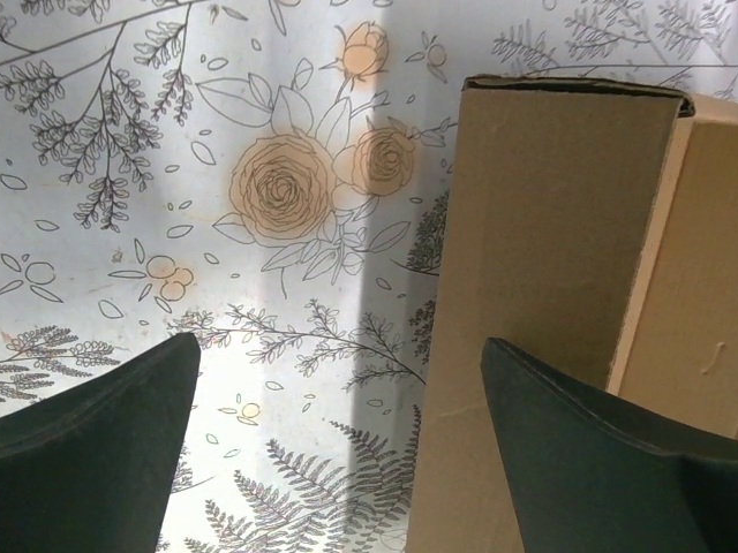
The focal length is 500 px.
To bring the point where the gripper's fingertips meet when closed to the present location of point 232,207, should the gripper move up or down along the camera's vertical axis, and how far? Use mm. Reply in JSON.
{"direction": "up", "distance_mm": 45}

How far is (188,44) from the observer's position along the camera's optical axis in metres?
0.15

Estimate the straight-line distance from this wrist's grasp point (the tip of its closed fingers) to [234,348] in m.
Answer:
0.06

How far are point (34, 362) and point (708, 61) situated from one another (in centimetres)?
32.4

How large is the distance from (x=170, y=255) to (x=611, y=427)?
5.65 inches

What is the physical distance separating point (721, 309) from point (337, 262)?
176 mm

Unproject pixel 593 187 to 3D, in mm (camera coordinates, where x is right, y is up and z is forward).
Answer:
(54, 21, 121)

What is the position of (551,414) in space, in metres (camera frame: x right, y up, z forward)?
(0.037, -0.028, 0.101)

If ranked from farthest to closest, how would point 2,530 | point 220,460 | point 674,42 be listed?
1. point 674,42
2. point 220,460
3. point 2,530

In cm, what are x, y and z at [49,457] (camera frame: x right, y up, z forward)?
(-4.9, -2.8, 7.2)

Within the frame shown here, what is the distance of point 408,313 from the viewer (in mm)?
222

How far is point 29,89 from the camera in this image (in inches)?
5.43

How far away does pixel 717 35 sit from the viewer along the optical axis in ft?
0.81

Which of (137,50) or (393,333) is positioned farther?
(393,333)

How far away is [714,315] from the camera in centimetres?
23.2

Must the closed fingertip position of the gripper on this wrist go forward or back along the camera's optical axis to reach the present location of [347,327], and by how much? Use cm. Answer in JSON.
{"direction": "forward", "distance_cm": 6.2}

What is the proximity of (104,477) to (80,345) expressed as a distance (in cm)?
9.3

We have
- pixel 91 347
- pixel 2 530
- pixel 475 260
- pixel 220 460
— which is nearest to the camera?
pixel 2 530

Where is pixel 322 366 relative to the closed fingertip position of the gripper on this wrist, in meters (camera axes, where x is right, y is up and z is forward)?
(-0.012, -0.019, 0.063)

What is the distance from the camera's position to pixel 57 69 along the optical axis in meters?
0.14

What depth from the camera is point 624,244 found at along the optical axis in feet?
0.39

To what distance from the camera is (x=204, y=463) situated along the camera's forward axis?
203mm

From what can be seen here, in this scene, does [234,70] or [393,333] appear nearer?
[234,70]

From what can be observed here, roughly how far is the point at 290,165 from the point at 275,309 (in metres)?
0.06

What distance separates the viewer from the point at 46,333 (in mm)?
161

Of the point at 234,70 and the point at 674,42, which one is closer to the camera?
the point at 234,70

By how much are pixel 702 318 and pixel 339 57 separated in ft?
0.66
